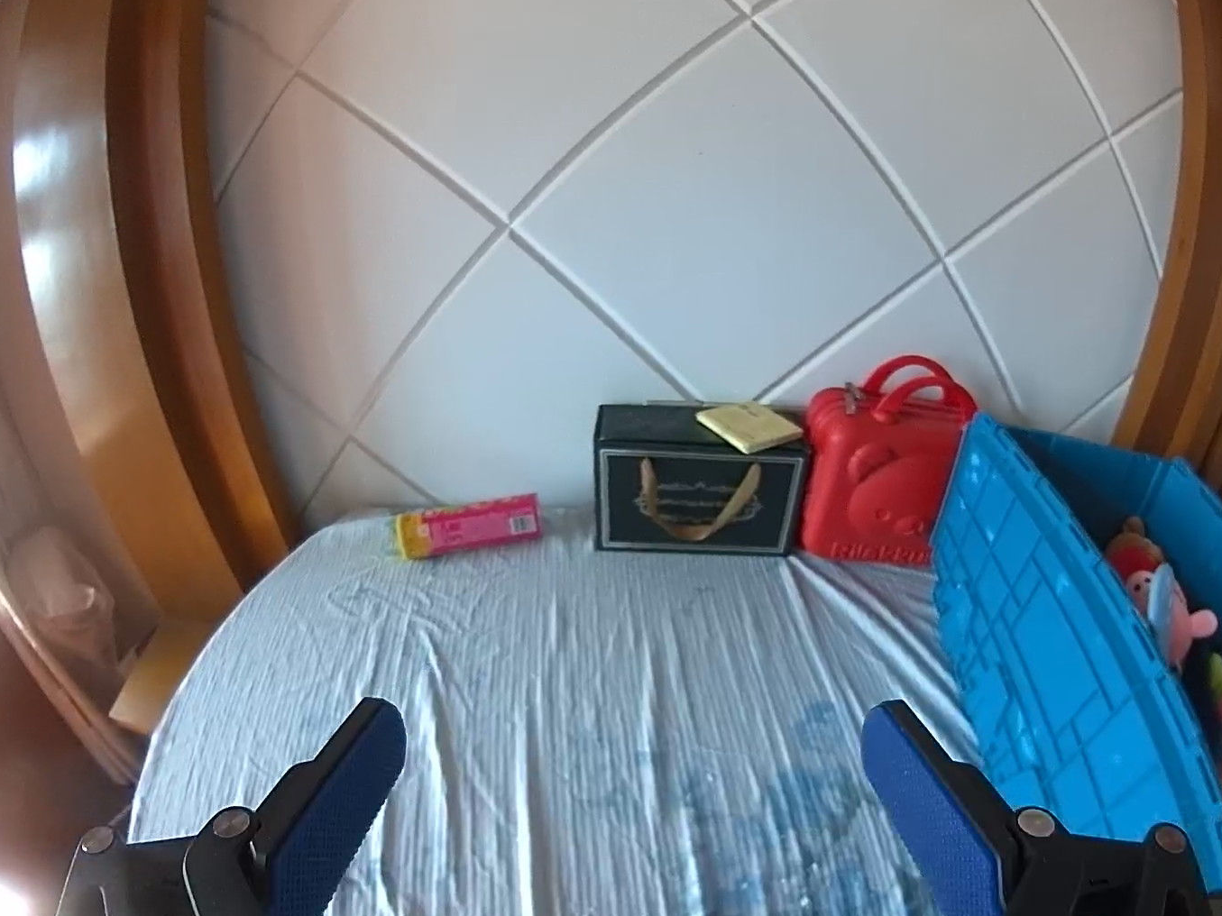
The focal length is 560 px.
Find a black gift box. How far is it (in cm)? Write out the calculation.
Pixel: (700, 498)
Edges: (593, 475), (804, 483)
Size in pixels = sqrt((804 - 593)^2 + (483 - 475)^2) = 211 px
True size: about 28.3 cm
Distance = focal length * true size / size in pixels = 560 * 28.3 / 211 = 75.1 cm
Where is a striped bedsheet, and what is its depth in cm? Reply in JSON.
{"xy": [555, 691], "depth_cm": 62.1}
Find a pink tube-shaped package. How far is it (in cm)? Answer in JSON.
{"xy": [469, 526], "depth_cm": 77.3}
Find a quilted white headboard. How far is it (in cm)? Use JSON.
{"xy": [691, 240], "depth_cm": 64.7}
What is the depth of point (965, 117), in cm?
49.1
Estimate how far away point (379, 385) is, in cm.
77.1
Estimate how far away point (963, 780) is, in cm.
7.9
